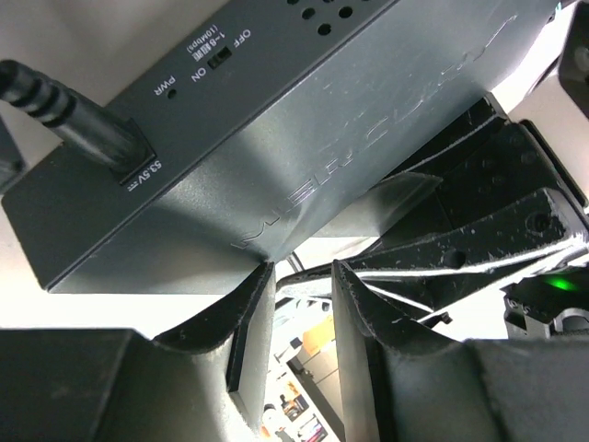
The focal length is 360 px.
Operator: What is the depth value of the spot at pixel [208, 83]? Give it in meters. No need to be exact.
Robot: It's about 0.07 m away.
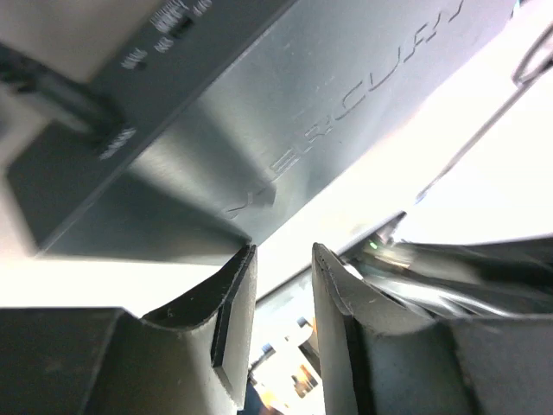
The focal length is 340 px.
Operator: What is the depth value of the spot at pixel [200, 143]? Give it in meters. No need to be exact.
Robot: It's about 0.08 m away.
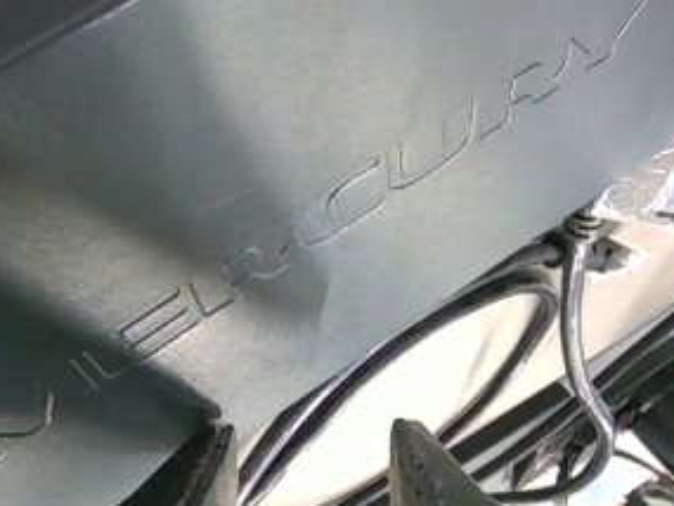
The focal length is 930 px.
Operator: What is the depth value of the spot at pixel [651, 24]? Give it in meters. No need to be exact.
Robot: It's about 0.13 m away.
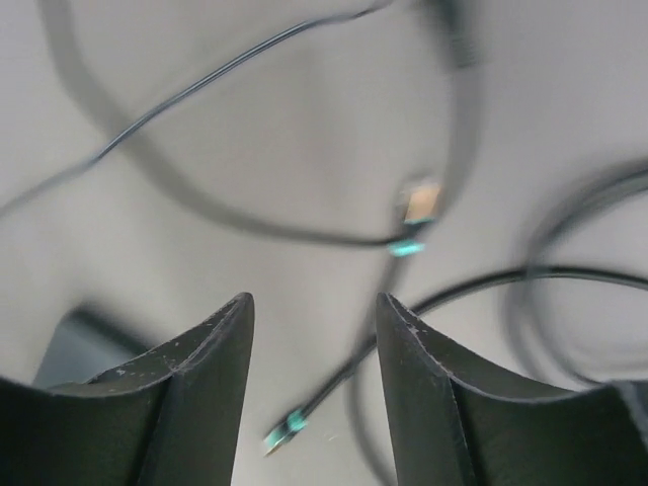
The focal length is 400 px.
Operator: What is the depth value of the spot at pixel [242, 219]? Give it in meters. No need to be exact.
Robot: It's about 0.26 m away.
